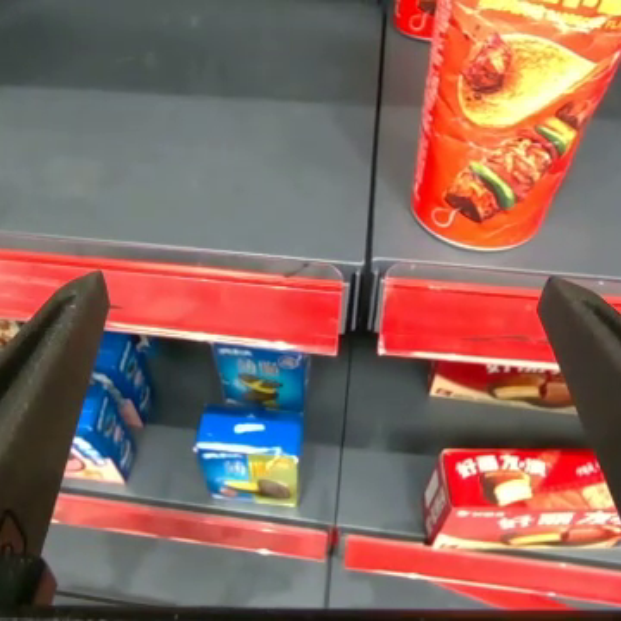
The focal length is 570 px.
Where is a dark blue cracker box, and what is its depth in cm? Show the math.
Pixel: (249, 437)
Edge pixels: (195, 451), (298, 458)
Size in the image = √((298 − 195)² + (458 − 451)²) = 103 px
Real size ≈ 9.2 cm
Depth = focal length × real size / size in the image = 570 × 9.2 / 103 = 50.9 cm
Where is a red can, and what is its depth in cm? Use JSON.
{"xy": [525, 52], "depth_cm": 19.7}
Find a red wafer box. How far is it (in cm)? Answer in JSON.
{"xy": [509, 499], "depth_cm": 48.6}
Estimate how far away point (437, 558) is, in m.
0.548
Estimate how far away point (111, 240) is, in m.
0.285
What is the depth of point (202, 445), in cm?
49.6
